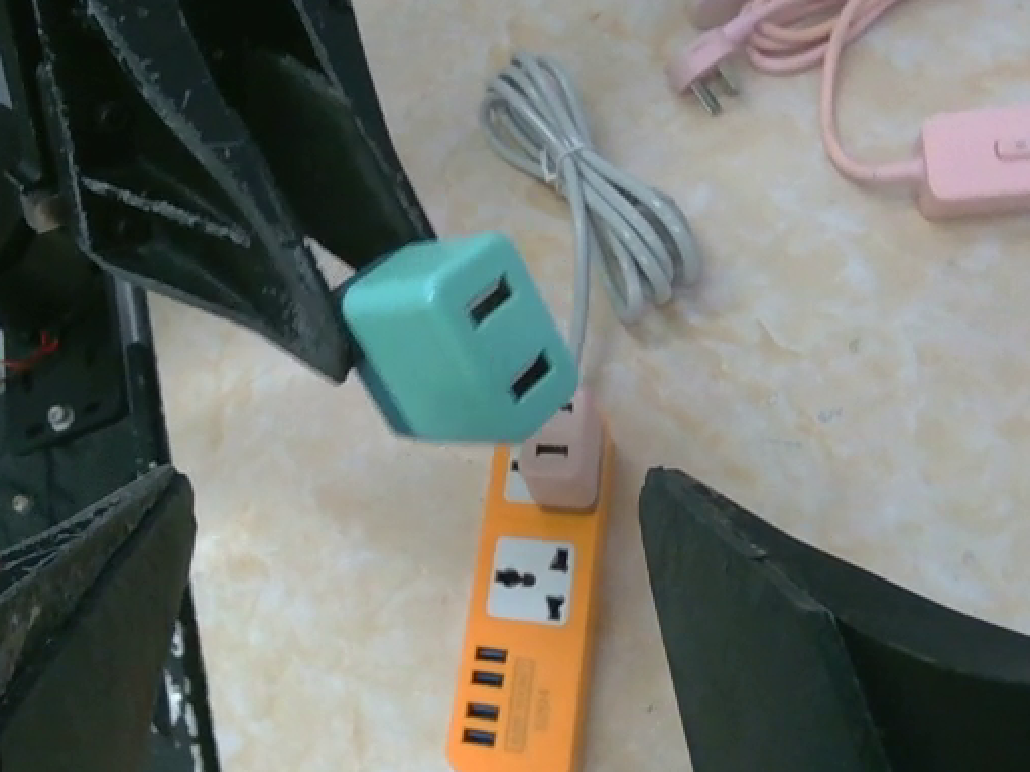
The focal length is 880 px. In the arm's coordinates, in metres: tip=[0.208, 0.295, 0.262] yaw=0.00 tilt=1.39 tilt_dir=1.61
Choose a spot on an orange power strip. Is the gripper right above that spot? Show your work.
Orange power strip: pixel (519, 706)
Spot straight below the gripper: (551, 694)
Gap right in the image ≈ -0.013 m
Gap up in the image ≈ -0.004 m
Image right, in the arm's axes = (cos(yaw), sin(yaw)) = (cos(0.00), sin(0.00)) = (1.000, 0.000)
Image up, in the arm's axes = (-sin(yaw), cos(yaw)) = (0.000, 1.000)
Move = gap right · image right + gap up · image up = -0.013 · (1.000, 0.000) + (-0.004) · (0.000, 1.000) = (-0.013, -0.004) m
Target = tip + move = (0.208, 0.295) + (-0.013, -0.004) = (0.195, 0.291) m
Length of the move = √((-0.013)² + (-0.004)²) = 0.014 m
Lined up (within 0.02 m)? 0.014 < 0.02, so yes
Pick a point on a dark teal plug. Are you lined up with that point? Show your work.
Dark teal plug: pixel (466, 369)
Spot straight below the gripper: (551, 694)
Gap right in the image ≈ 0.006 m, ignoring height (the point only appears left of the landing spot because of the viewpoint)
Gap up in the image ≈ 0.026 m
Image right, in the arm's axes = (cos(yaw), sin(yaw)) = (cos(0.00), sin(0.00)) = (1.000, 0.000)
Image up, in the arm's axes = (-sin(yaw), cos(yaw)) = (0.000, 1.000)
Move = gap right · image right + gap up · image up = 0.006 · (1.000, 0.000) + 0.026 · (0.000, 1.000) = (0.006, 0.026) m
Target = tip + move = (0.208, 0.295) + (0.006, 0.026) = (0.214, 0.321) m
Length of the move = √(0.006² + 0.026²) = 0.027 m
Lined up (within 0.02 m)? 0.027 ≥ 0.02, so no
